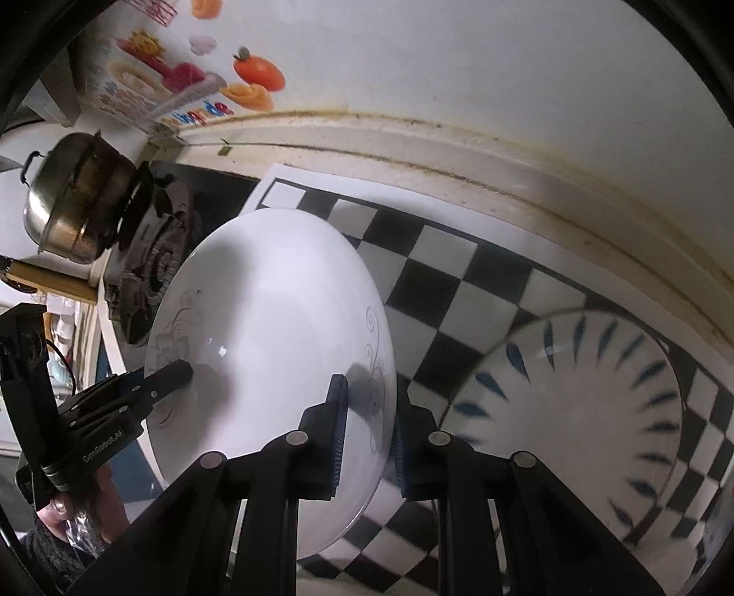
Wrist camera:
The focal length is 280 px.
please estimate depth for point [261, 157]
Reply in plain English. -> In this image, the depth of point [261, 157] is roughly 30.6 centimeters.
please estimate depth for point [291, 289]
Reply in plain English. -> In this image, the depth of point [291, 289] is roughly 16.1 centimeters.
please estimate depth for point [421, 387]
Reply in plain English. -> In this image, the depth of point [421, 387] is roughly 18.2 centimeters.
